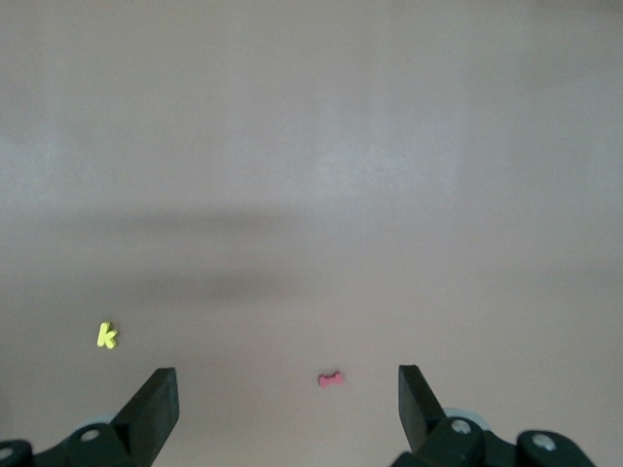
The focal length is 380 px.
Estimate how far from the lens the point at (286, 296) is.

About 52.6 centimeters.

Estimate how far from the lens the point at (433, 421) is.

About 11.3 centimeters.

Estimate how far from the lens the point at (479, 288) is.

About 54.1 centimeters.

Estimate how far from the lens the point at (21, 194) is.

About 48.9 centimeters.

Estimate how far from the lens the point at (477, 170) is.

About 51.8 centimeters.

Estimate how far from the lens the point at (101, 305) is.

About 51.3 centimeters.

